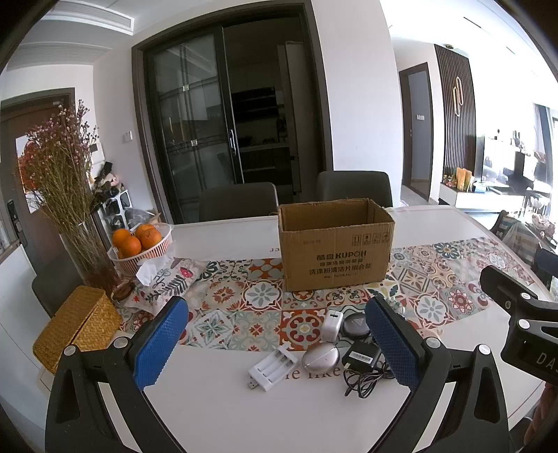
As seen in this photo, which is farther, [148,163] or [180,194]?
[180,194]

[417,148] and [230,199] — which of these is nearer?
[230,199]

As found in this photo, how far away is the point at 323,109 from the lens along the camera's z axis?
1.342 metres

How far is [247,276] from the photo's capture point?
543mm

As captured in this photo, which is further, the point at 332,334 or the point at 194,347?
the point at 194,347

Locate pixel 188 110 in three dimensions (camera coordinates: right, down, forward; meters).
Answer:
(-0.752, -1.071, 1.484)

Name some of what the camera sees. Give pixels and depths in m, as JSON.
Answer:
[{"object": "carton", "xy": [334, 244], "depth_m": 0.404}, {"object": "white plug", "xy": [331, 324], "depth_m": 0.330}, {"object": "tissue pouch", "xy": [167, 279], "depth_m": 0.461}, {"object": "battery charger", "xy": [273, 369], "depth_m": 0.305}, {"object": "silver disc", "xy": [318, 359], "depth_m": 0.292}, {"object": "black adapter", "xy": [360, 357], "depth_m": 0.276}]

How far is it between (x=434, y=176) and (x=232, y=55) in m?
3.611

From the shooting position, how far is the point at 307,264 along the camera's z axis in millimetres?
429

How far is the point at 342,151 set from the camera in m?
1.486

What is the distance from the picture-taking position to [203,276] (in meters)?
0.563

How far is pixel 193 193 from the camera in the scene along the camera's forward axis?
1.866m

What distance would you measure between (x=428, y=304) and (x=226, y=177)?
172.8 centimetres

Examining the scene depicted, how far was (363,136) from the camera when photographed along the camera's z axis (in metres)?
1.411

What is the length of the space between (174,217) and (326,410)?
209.6 cm

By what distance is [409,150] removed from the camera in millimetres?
3124

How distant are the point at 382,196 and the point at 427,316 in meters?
0.733

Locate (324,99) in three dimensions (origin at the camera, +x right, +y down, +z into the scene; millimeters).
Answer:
(349, -998, 1304)
